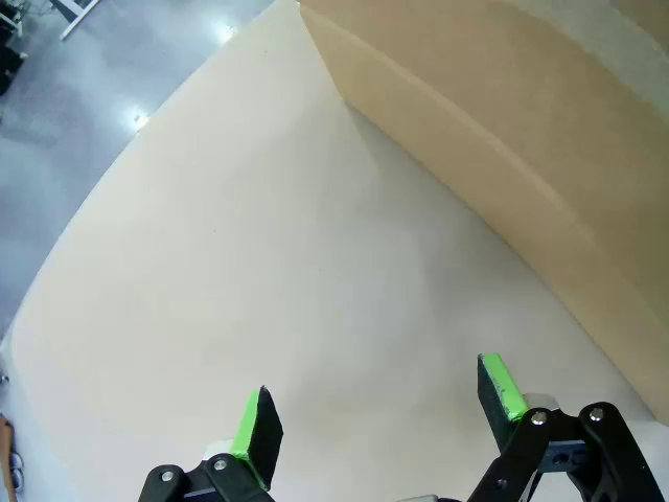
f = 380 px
What's the distance between the shiny floor located at (127, 94) and pixel (400, 462) in centimeters? No need to be exact. Don't use digits.

One hundred eighty-five centimetres.

What is the direct line distance between pixel (475, 481) and pixel (172, 103) in centimeters? No need to be exact. Don't use digits.

Thirty-nine centimetres.

Which of pixel (400, 462) and the shiny floor located at (127, 94) is at the greater distance from the camera?

The shiny floor located at (127, 94).

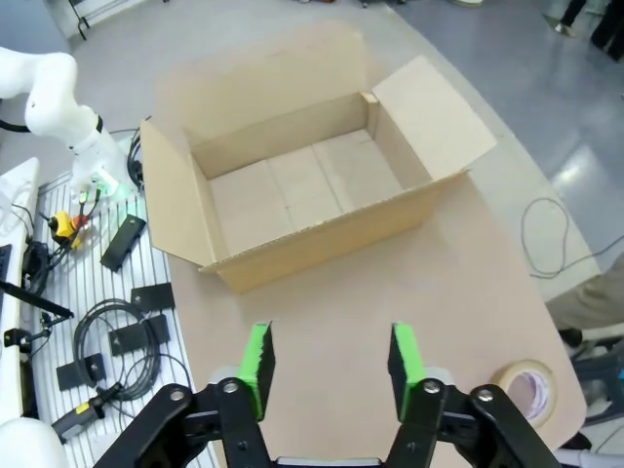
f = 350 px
What's the distance between pixel (467, 304) and the box located at (331, 231) in centimeters? No need to be exact. Don't use digits.

Twenty-six centimetres.

What is the direct line distance between pixel (116, 67) and pixel (7, 244) in centimeters? No need to be exact. Don't use digits.

Two hundred thirty-six centimetres.

Which of pixel (7, 244) and the box located at (331, 231) is at the greater distance from the camera?

Pixel (7, 244).

